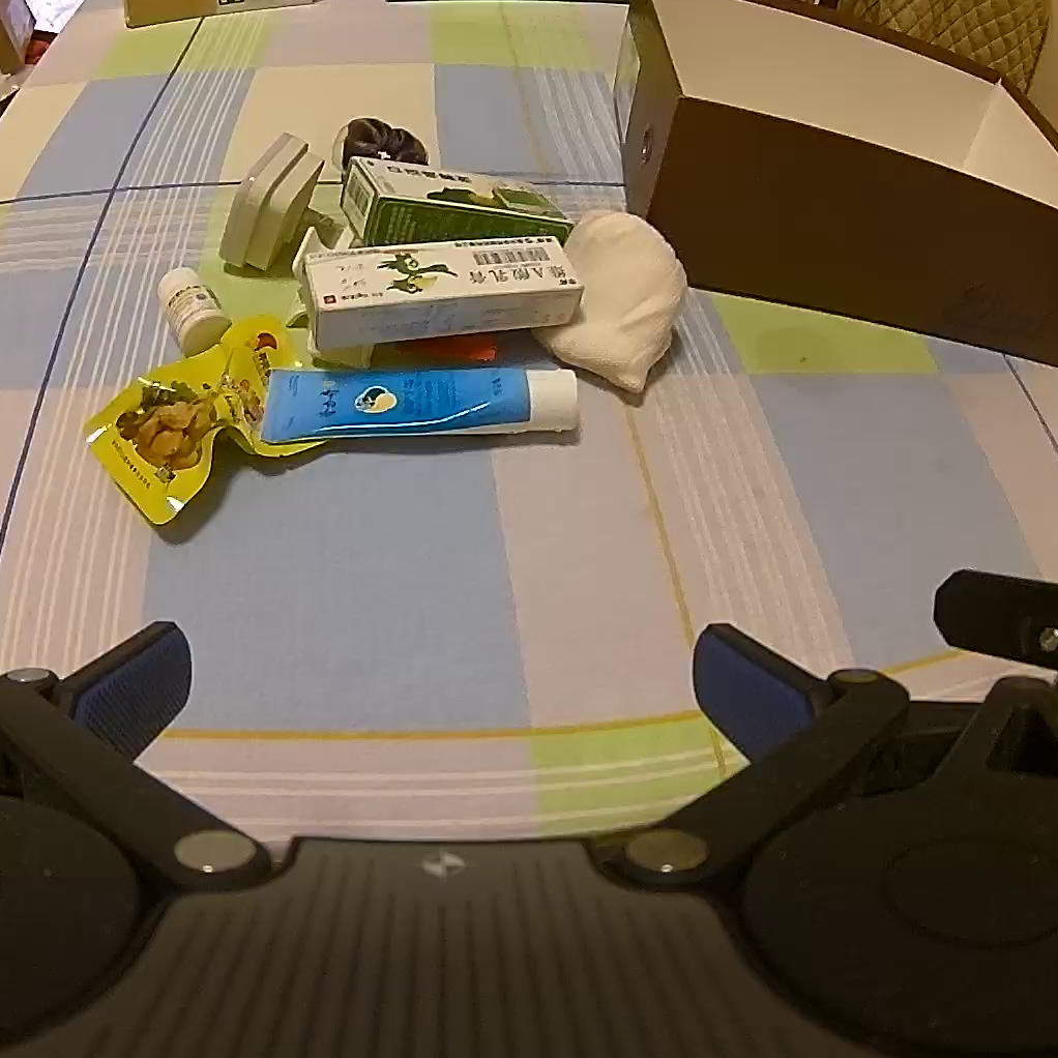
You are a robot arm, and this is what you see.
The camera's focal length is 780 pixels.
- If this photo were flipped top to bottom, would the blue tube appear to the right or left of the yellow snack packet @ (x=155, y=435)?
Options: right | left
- right
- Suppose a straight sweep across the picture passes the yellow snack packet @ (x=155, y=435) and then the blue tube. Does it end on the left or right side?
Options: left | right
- right
